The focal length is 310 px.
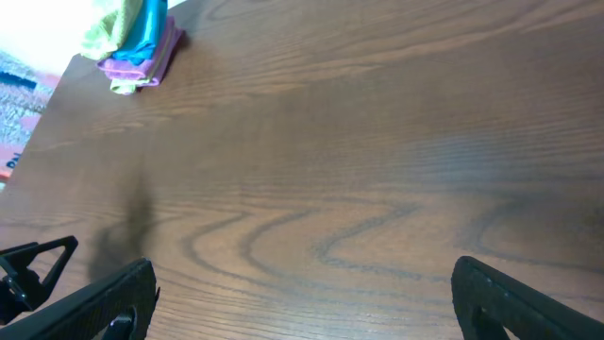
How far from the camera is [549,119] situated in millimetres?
265

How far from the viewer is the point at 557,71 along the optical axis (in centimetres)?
27.7

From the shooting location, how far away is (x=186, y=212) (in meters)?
0.429

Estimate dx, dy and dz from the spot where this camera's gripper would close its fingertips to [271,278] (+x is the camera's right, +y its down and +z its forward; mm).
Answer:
(-30, 83, 234)

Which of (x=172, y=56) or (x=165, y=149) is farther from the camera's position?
(x=172, y=56)

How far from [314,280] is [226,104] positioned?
30.5 centimetres

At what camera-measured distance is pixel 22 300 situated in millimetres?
324

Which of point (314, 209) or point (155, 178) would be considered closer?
point (314, 209)

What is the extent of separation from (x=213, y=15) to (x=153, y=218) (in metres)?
0.419

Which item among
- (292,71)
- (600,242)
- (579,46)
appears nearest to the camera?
(600,242)

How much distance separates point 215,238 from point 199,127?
196 millimetres

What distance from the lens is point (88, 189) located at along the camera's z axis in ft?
1.890

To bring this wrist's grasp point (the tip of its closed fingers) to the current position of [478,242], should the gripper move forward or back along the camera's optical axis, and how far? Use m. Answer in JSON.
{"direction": "forward", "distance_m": 0.159}

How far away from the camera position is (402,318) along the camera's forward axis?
0.258 metres

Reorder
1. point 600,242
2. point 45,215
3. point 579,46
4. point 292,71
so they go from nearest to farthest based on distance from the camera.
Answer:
point 600,242
point 579,46
point 292,71
point 45,215

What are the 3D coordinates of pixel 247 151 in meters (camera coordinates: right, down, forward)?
(-0.070, -0.023, 0.419)

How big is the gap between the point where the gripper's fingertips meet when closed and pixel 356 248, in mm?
216

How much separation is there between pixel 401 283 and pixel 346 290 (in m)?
0.051

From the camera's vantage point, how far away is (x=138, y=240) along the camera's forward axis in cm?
45.2

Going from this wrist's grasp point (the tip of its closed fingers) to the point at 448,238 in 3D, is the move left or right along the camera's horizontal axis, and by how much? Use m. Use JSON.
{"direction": "right", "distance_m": 0.130}

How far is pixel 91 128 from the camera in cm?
67.2

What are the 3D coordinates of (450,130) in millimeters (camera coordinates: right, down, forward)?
(150, -37, 302)

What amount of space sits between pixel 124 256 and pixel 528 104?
53.8 cm

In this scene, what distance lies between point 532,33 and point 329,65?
22.1 cm

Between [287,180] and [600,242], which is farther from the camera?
[287,180]

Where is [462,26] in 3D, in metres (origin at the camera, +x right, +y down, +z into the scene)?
(0.184, -0.159, 0.341)

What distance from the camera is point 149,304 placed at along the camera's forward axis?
94mm
